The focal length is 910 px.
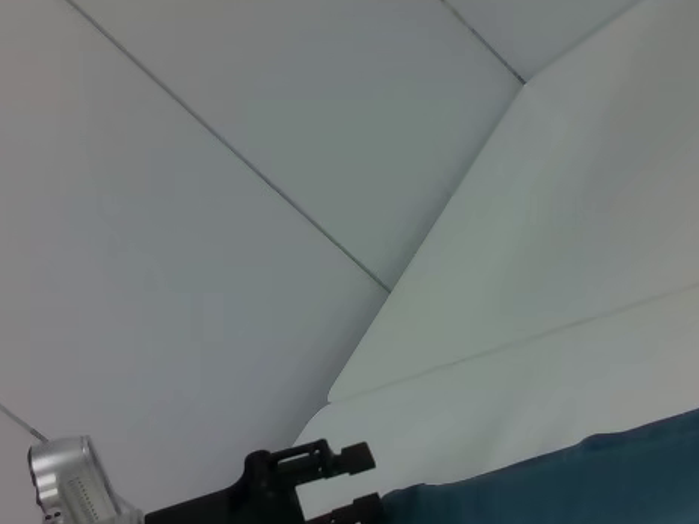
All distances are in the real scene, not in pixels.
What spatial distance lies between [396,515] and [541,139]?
1.896 ft

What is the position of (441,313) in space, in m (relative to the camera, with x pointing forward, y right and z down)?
(0.920, 0.093, 0.052)

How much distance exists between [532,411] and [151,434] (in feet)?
1.608

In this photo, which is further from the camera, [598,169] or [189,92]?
[189,92]

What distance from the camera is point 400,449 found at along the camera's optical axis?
2.502 ft

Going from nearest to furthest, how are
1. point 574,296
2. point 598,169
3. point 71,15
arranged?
point 574,296, point 598,169, point 71,15

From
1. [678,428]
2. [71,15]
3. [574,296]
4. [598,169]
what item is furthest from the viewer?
[71,15]

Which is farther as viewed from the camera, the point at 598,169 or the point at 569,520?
the point at 598,169

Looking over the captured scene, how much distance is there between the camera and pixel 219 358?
1.030m

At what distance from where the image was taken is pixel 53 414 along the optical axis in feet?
3.088

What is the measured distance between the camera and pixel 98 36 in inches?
40.97

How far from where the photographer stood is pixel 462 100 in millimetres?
1269

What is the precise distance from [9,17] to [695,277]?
76.6 centimetres

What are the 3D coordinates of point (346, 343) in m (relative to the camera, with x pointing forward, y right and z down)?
(1.104, -0.004, 0.099)

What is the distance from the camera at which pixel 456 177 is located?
1.232 meters

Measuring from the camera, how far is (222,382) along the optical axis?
3.368ft

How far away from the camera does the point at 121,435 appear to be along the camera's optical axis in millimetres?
967

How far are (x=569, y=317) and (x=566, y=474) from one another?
0.194 meters

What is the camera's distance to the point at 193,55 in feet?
3.576

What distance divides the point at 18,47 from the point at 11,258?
0.769 feet

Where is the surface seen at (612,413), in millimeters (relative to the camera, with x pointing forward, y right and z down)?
(559, 159, 91)

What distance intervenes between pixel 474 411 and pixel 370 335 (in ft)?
1.179

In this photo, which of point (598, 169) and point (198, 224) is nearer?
point (598, 169)
